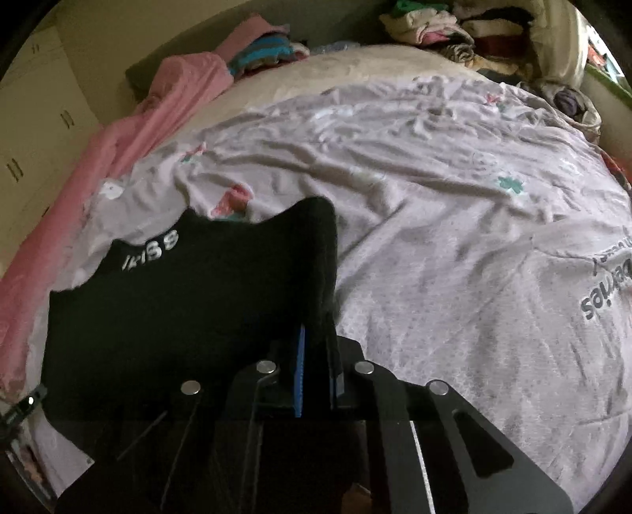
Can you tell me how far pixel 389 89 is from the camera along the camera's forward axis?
33.9 cm

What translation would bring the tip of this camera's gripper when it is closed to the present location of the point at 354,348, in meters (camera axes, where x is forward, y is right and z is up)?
(-0.039, 0.015, 0.002)

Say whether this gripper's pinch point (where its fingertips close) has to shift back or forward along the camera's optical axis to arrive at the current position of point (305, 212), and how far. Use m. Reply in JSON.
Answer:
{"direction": "forward", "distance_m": 0.030}

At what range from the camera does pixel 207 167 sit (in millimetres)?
324

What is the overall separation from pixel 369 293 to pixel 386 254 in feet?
0.101

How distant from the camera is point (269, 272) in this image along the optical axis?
150 millimetres

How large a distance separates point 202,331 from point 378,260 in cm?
12.4

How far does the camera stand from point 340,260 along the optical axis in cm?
16.7

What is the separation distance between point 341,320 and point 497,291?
104 mm

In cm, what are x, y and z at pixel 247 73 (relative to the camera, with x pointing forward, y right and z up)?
(106.3, -39.1, 108.0)

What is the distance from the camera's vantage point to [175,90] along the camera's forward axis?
715 millimetres

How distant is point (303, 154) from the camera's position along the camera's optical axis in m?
0.261

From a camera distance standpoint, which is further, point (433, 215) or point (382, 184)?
point (382, 184)

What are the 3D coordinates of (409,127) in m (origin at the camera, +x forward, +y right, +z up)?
(0.256, 0.119, 0.165)

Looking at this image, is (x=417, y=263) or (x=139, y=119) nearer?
(x=417, y=263)

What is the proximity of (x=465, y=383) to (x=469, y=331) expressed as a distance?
0.031 metres

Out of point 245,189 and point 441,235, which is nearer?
point 441,235

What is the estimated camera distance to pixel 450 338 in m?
0.118

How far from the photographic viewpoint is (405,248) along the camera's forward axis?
6.26 inches

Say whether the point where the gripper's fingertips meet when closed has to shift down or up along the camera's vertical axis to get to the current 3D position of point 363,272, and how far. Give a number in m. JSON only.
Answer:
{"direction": "up", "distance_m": 0.028}

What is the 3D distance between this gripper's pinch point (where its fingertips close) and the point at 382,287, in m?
0.049

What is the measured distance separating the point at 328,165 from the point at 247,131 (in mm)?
231

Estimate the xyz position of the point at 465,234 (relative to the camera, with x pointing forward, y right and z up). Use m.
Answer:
(0.152, 0.110, 0.018)

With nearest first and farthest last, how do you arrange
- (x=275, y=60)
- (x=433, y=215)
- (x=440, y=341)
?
1. (x=440, y=341)
2. (x=433, y=215)
3. (x=275, y=60)

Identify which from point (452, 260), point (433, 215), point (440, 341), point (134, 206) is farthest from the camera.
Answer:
point (134, 206)

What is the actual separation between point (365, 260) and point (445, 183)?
0.110m

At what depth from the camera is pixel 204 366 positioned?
0.401 ft
